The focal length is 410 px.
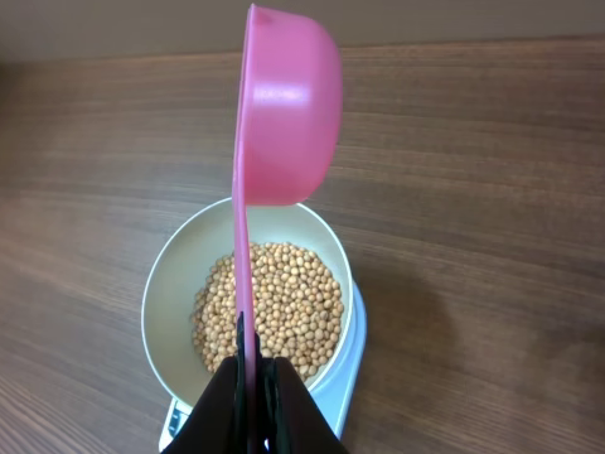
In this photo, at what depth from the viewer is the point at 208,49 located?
57.6 centimetres

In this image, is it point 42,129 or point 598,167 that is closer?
point 598,167

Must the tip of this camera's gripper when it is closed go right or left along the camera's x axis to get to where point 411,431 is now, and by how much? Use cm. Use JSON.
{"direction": "right", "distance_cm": 9.3}

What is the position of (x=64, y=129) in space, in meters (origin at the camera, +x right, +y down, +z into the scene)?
(-0.382, -0.158, 0.618)

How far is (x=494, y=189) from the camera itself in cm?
38.0

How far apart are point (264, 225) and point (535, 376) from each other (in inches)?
9.16

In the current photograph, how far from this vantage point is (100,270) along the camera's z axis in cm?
47.9

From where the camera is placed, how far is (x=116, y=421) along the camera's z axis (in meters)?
0.394

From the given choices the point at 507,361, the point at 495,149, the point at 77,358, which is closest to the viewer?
the point at 507,361

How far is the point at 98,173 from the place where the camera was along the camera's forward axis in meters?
0.550

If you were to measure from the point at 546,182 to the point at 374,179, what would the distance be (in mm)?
144

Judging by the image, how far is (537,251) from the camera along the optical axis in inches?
13.78

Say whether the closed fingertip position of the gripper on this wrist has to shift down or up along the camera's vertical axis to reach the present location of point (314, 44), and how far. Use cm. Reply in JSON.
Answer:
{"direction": "up", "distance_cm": 8.2}

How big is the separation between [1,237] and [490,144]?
2.131ft

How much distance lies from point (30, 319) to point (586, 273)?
0.584 metres

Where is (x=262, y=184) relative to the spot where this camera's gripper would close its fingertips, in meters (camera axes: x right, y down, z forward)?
(0.000, -0.046, 0.018)

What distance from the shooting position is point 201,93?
0.549 metres

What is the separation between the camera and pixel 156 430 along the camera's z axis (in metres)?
0.379

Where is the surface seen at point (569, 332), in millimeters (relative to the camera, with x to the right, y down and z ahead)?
(195, 77, 321)

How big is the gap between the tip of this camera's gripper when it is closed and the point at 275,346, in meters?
0.232

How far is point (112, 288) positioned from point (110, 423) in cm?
14.7

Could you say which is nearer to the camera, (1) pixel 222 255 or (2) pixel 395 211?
(1) pixel 222 255

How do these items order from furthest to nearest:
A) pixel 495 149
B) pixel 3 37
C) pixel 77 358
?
pixel 3 37 → pixel 77 358 → pixel 495 149

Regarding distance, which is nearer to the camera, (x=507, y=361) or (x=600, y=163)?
(x=507, y=361)

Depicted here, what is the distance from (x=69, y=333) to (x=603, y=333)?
0.511m

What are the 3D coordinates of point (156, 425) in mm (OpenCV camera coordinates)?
(-141, 192, 381)

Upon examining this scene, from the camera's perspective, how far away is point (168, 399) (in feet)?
1.273
